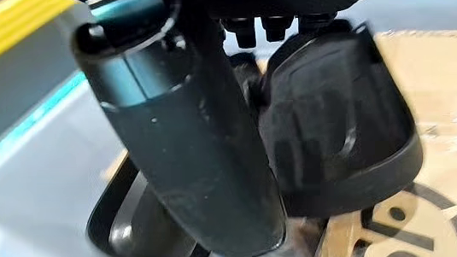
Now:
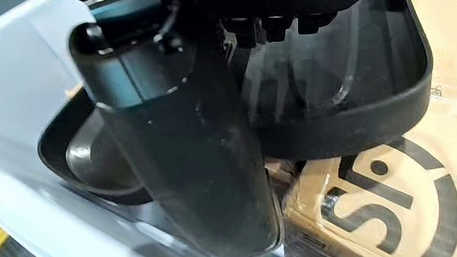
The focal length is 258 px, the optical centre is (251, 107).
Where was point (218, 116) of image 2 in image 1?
on the gripper
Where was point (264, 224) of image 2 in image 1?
on the gripper
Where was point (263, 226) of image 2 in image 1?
on the gripper
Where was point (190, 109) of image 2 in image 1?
on the gripper
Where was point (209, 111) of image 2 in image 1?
on the gripper
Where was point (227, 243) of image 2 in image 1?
on the gripper
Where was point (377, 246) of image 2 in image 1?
out of view
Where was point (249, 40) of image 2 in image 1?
on the gripper
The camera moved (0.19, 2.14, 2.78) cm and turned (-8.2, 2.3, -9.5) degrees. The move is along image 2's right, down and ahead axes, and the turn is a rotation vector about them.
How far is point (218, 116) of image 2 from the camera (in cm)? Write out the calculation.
In image 1: it moves with the camera, so can't triangulate
Depth ≈ 6.2 cm
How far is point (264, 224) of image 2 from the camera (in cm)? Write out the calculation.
In image 1: it moves with the camera, so can't triangulate
Depth ≈ 8.7 cm
